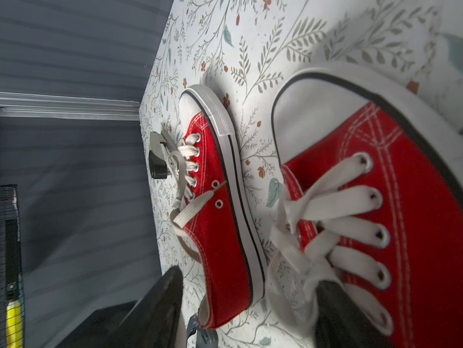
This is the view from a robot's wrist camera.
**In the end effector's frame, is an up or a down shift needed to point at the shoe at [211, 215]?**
down

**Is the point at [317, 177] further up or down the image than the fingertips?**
up

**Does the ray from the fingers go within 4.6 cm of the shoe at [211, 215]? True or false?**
false

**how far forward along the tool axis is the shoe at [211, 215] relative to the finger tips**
~9.7 cm

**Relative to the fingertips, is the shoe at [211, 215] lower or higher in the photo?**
higher

